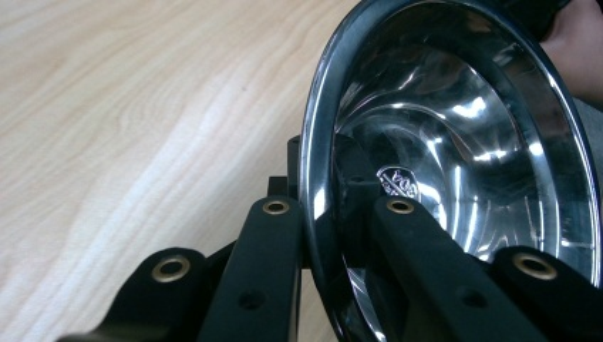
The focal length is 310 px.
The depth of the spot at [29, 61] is 22.8 cm.
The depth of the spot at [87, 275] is 17.3 cm.
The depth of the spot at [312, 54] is 27.9 cm.
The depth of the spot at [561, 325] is 4.6 cm.
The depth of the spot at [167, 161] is 21.0 cm.
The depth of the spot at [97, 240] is 18.2 cm.
